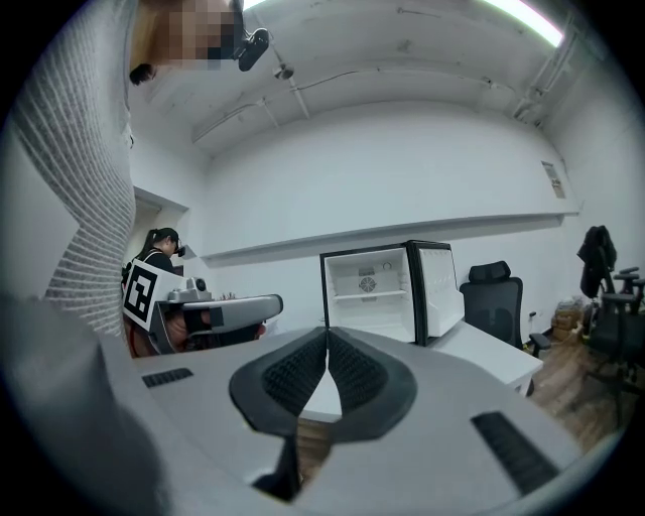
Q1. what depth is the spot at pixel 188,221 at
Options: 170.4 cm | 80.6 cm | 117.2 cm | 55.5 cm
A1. 170.4 cm

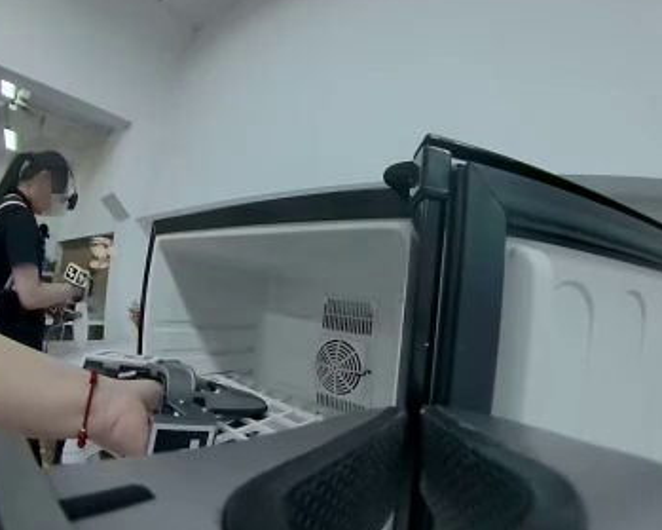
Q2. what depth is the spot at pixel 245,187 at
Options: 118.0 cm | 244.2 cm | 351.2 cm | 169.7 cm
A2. 118.0 cm

